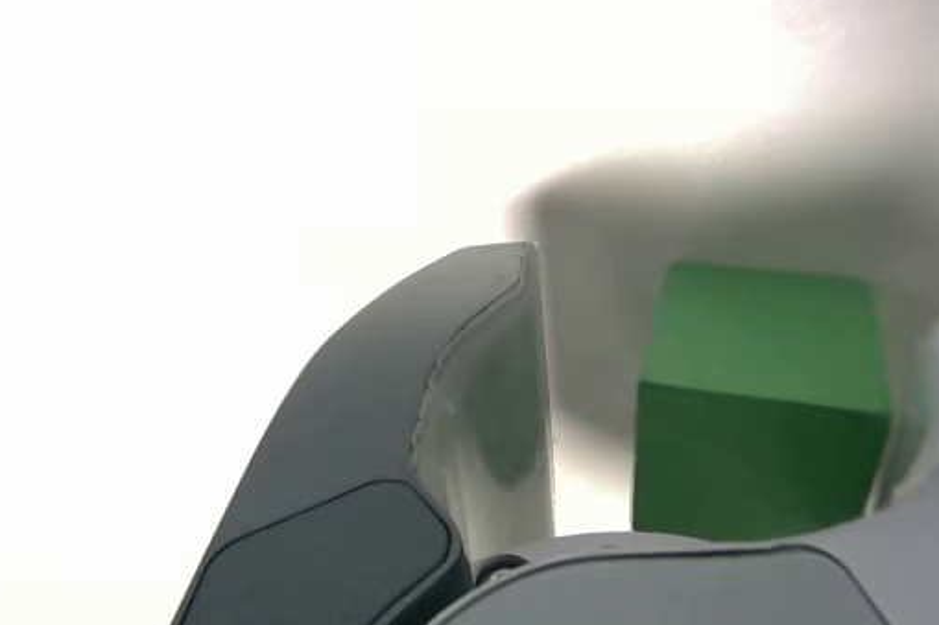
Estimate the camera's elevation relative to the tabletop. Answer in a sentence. The camera is at 13 cm.
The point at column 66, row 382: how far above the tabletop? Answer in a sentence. It's 0 cm up.
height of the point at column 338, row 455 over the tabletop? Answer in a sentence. It's 8 cm up.
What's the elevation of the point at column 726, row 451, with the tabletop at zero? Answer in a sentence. It's 5 cm up.
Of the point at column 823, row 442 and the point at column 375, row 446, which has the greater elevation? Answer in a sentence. The point at column 375, row 446 is higher.
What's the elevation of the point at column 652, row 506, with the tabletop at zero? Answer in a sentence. It's 5 cm up.
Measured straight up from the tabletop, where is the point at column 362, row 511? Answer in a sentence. Its height is 9 cm.
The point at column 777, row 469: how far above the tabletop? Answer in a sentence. It's 5 cm up.
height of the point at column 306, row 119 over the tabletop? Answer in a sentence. It's 0 cm up.
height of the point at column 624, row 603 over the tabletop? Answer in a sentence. It's 10 cm up.
